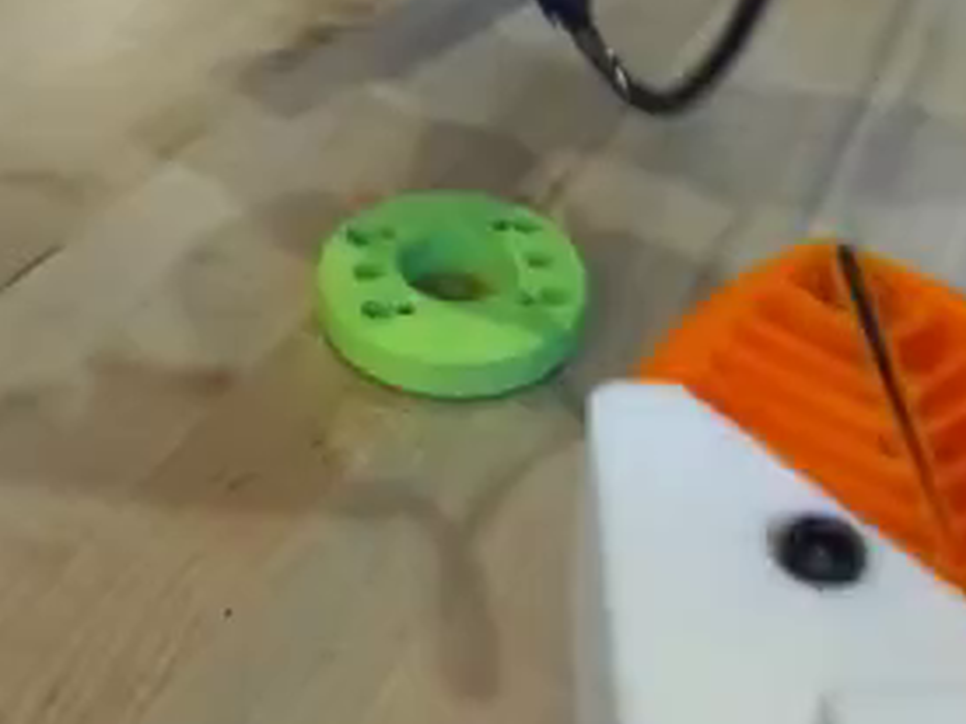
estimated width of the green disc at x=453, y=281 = 8 cm
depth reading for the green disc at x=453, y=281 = 43 cm
